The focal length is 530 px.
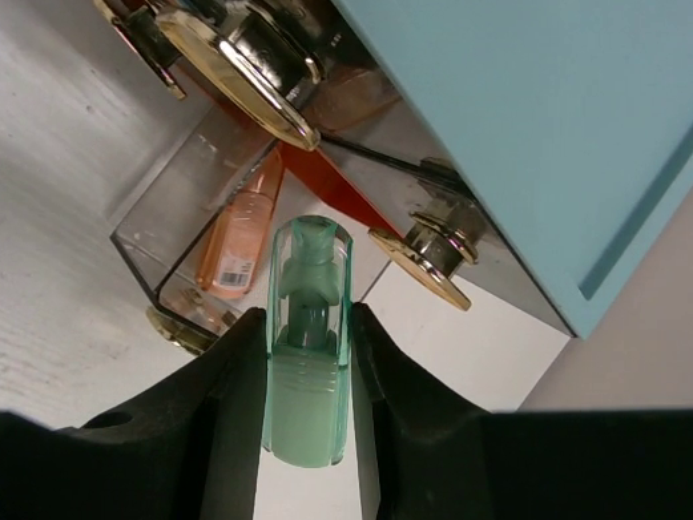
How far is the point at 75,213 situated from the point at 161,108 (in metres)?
0.054

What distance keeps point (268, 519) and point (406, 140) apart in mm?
304

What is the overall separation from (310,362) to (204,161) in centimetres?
11.9

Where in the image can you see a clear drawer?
(154,246)

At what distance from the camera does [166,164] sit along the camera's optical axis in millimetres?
216

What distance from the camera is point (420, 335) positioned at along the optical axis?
0.360 m

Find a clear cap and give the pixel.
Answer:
[306,366]

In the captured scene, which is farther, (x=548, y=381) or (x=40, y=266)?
(x=548, y=381)

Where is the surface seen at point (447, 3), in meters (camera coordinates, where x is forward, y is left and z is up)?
(0.088, -0.017, 0.043)

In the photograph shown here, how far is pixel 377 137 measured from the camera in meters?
0.120

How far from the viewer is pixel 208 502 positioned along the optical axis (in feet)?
0.236

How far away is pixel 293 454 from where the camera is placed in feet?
0.505

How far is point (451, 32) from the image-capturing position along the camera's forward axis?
0.299 feet

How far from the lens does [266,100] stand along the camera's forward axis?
10.3 cm

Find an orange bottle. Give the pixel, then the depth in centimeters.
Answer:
[240, 238], 21.8 centimeters

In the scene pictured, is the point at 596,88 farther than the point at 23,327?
No

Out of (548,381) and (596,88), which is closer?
(596,88)

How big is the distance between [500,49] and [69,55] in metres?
0.155

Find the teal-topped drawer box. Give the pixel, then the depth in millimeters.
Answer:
(539, 73), 109 millimeters

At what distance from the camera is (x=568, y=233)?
139 mm

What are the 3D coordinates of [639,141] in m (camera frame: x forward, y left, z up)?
(0.144, -0.080, 0.032)
